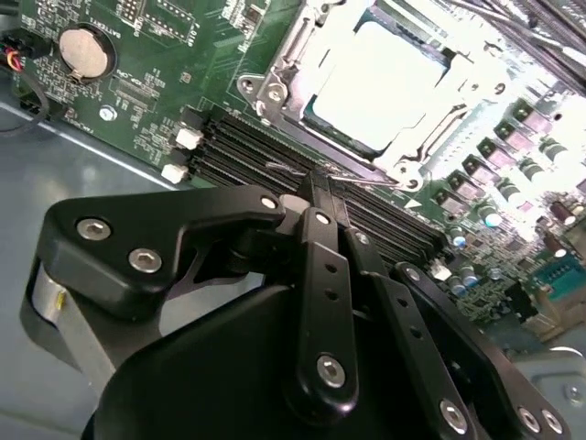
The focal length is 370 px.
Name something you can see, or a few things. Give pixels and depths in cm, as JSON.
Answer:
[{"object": "motherboard socket", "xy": [275, 70], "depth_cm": 15.2}, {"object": "cpu", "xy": [380, 78], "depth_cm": 14.9}]

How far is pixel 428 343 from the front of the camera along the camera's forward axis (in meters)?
0.081

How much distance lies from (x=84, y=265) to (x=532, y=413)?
98mm

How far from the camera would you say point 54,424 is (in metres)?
0.096

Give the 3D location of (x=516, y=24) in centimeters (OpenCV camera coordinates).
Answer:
(8.8, -7.5, 14.0)

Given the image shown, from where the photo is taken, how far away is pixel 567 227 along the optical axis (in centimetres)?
19.4

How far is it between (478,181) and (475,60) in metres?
0.058

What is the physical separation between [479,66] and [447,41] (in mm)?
18

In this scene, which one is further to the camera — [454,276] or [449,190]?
[454,276]

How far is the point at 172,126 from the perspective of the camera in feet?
0.575

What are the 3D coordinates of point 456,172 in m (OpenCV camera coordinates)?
(0.082, -0.023, 0.180)

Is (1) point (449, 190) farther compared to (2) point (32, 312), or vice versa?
(1) point (449, 190)

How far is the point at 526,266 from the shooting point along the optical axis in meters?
0.211

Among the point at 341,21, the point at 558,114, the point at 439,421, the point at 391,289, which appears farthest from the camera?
the point at 558,114

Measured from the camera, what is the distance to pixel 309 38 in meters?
0.144

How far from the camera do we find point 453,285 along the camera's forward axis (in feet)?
0.702

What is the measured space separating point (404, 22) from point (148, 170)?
136mm

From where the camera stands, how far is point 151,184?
18.3 cm
